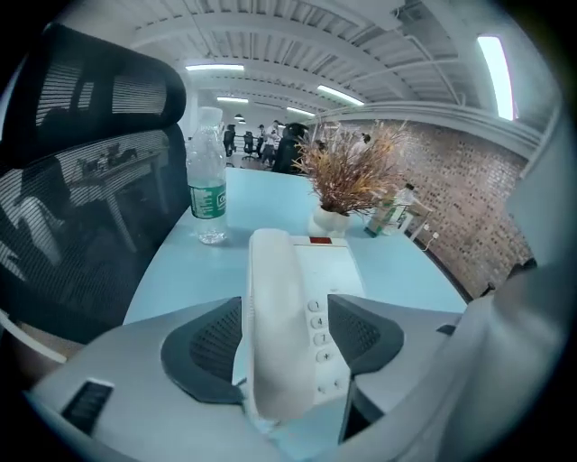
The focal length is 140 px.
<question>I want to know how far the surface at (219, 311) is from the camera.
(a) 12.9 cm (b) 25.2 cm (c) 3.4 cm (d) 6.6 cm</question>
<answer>d</answer>
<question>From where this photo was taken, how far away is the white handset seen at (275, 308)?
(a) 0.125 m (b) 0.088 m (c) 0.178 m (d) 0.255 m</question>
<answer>a</answer>
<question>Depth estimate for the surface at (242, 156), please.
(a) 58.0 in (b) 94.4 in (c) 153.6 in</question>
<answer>c</answer>
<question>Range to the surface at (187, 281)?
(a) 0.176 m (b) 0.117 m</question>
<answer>a</answer>
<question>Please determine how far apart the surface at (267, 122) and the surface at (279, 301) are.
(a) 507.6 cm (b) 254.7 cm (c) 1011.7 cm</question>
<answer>a</answer>
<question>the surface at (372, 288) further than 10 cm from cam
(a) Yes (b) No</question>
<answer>a</answer>
